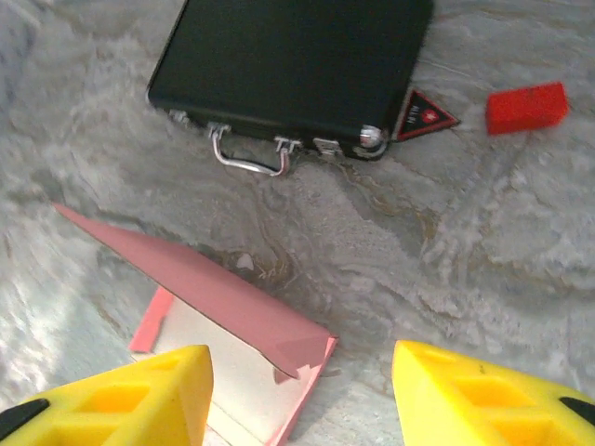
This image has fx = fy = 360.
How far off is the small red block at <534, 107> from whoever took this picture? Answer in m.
around 0.320 metres
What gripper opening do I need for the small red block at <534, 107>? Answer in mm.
around 38 millimetres
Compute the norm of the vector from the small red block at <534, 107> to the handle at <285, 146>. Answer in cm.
around 23.6 centimetres
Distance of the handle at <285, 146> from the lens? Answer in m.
around 0.393 metres
